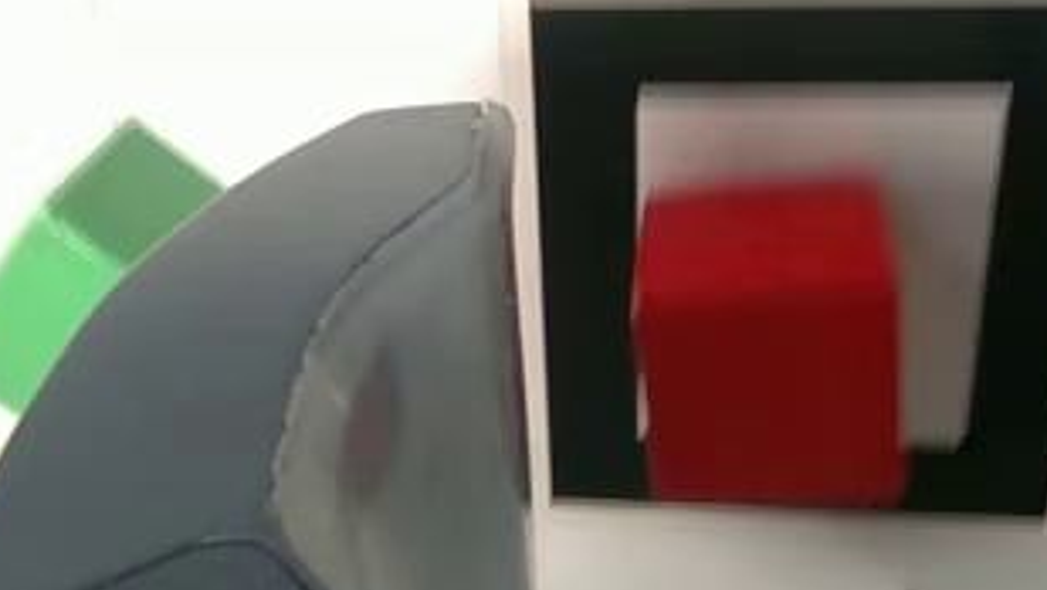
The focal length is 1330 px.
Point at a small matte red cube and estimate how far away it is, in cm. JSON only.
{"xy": [764, 286], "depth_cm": 20.2}
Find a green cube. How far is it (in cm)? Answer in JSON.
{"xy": [133, 188], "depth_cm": 23.1}
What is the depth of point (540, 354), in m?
0.26
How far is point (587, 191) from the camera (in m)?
0.24
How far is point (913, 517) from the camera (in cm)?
25.9
